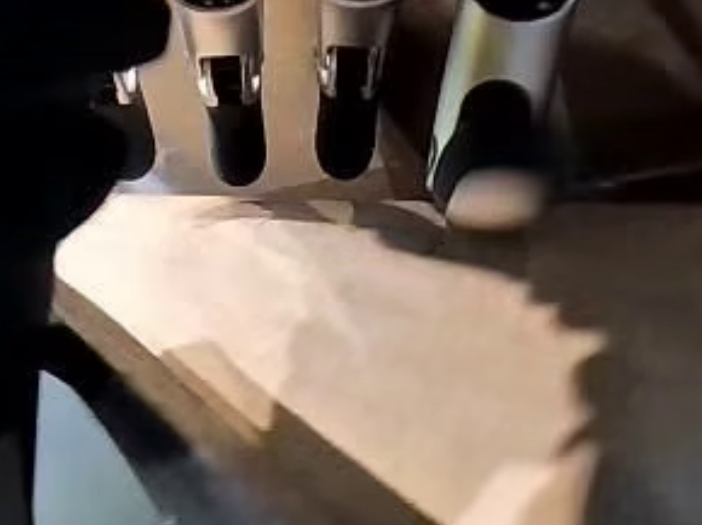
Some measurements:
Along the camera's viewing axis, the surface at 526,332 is 11.5 cm out.
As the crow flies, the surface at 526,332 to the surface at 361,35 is 6.2 cm.
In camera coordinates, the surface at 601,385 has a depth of 10.1 cm.
